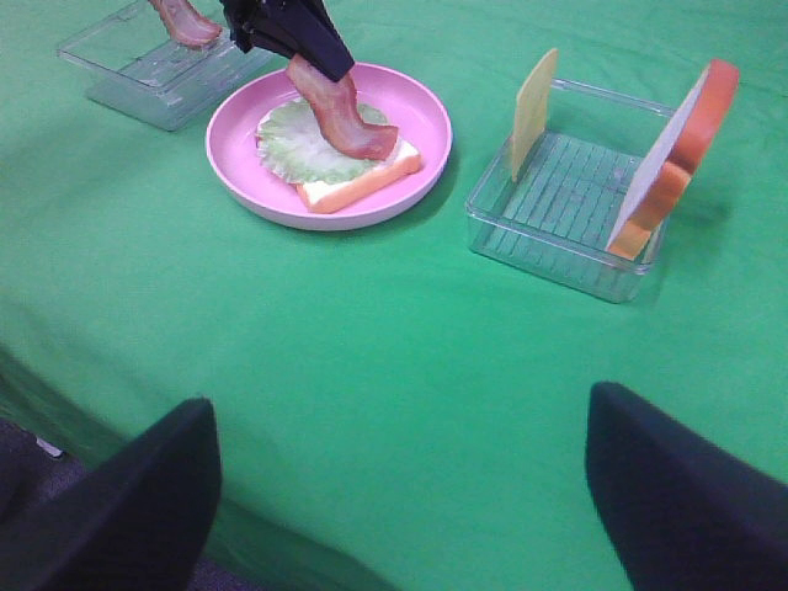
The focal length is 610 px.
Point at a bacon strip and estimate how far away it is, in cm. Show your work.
Location: (357, 138)
Edge pixels: (293, 56), (383, 158)
Apparent span = √((383 - 293)² + (158 - 56)²) = 136 px
Real span ≈ 10.5 cm
Distance from the camera = focal length × real span / apparent span = 610 × 10.5 / 136 = 47.1 cm
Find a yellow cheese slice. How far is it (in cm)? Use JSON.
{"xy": [534, 91], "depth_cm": 50.7}
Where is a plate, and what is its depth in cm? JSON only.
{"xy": [411, 107], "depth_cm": 56.3}
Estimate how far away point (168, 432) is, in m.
0.100
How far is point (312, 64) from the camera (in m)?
0.451
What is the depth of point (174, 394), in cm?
39.1
